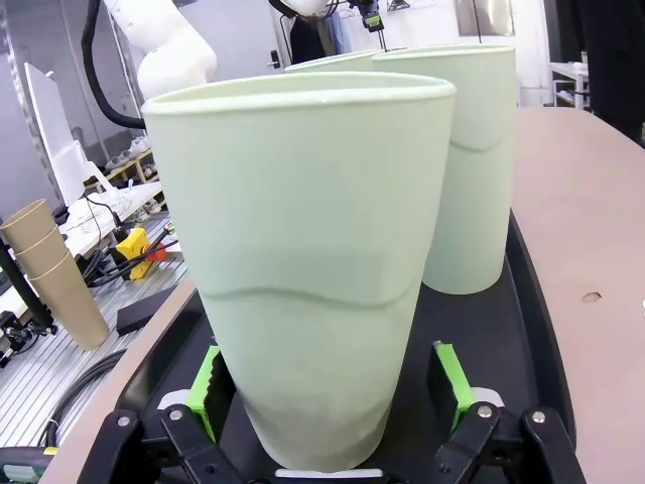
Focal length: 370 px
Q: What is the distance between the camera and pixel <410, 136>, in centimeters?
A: 6.5 cm
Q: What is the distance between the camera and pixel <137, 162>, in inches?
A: 107.0 in
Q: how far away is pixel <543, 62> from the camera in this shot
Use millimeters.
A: 3058 mm
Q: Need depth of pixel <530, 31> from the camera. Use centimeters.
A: 290.9 cm
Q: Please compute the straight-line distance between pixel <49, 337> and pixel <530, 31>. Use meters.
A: 4.316 m
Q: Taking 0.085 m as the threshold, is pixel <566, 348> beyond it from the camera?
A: yes
